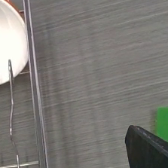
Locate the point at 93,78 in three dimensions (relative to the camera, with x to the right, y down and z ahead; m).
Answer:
(0.011, -0.006, 0.361)

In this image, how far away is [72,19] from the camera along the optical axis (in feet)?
1.309

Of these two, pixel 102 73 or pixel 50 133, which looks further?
pixel 102 73

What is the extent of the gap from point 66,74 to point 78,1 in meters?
0.109

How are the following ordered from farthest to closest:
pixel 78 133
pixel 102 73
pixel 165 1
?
pixel 165 1, pixel 102 73, pixel 78 133

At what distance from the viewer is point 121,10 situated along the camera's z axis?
1.301ft

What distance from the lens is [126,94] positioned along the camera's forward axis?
0.349 m

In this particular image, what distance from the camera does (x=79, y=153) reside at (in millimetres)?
326

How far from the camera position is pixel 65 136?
33.5 cm

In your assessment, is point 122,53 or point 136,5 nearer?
point 122,53

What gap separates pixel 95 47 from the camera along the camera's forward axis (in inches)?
14.89

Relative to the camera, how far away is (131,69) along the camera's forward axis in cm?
36.1

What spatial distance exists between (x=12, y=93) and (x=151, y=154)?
10.59 inches

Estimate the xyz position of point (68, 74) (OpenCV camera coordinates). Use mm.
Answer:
(-19, -12, 366)

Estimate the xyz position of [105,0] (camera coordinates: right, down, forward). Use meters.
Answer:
(0.027, -0.111, 0.406)

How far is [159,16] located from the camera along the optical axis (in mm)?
387

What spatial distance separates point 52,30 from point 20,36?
108 mm

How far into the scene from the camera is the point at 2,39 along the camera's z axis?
0.301 metres

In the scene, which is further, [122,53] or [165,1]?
[165,1]

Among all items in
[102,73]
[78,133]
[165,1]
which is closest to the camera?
[78,133]

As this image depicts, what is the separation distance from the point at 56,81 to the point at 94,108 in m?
0.058

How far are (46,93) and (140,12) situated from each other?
159 mm

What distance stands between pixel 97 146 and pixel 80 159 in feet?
0.080
